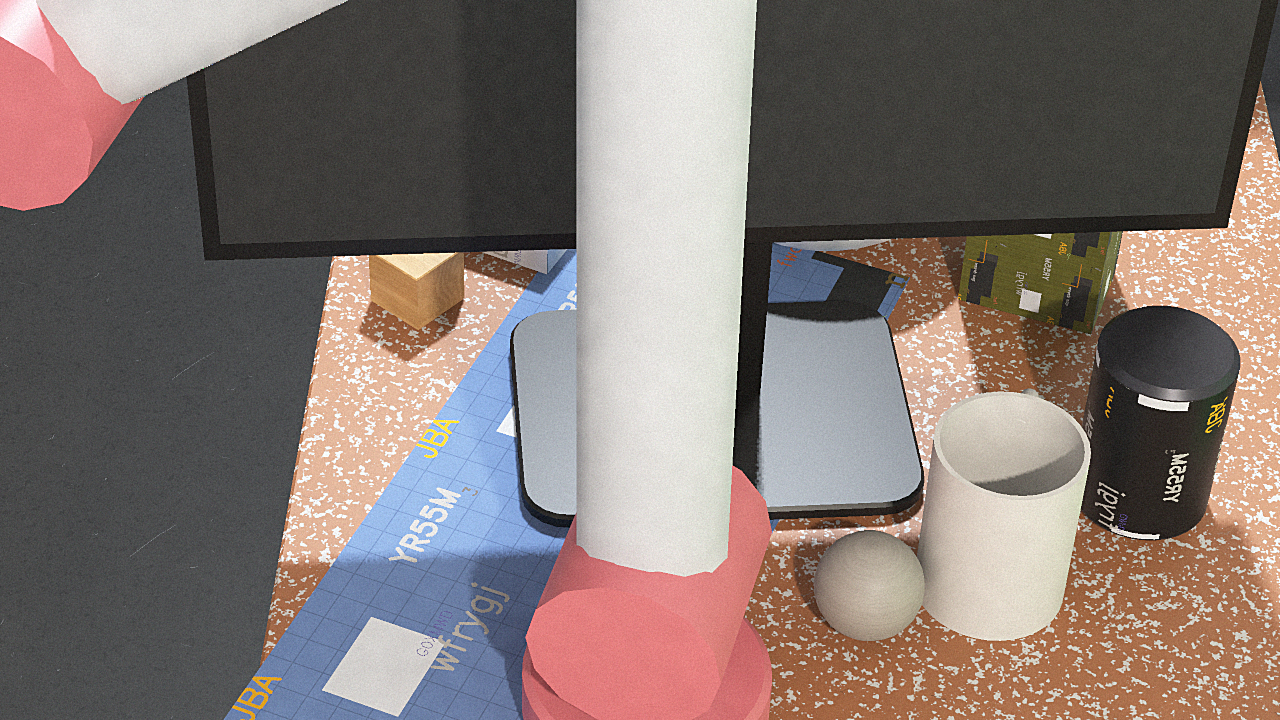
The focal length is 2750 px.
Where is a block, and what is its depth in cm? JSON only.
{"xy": [417, 284], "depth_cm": 156.2}
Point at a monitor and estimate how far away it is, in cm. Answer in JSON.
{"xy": [825, 163], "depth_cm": 141.9}
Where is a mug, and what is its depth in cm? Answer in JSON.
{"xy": [997, 538], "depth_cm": 137.0}
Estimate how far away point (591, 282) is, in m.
1.160
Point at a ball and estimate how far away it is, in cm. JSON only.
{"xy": [869, 585], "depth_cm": 137.8}
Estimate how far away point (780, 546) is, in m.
1.465
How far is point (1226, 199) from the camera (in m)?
1.459
